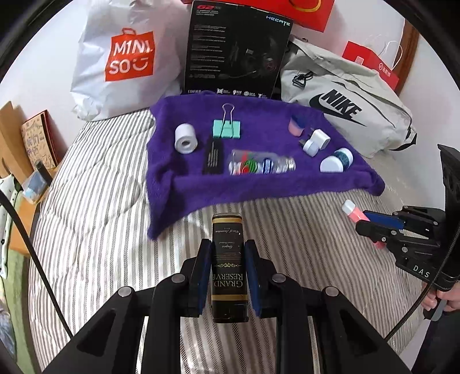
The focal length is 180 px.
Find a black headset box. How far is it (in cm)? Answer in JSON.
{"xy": [236, 55], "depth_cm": 27.3}
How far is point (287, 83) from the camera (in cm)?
34.1
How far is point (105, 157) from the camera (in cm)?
21.3
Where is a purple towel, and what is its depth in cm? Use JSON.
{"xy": [259, 184], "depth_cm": 18.4}
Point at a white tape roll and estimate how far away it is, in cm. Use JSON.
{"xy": [186, 141], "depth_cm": 21.6}
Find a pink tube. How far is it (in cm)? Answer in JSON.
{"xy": [355, 213], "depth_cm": 16.3}
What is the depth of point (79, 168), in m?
0.195
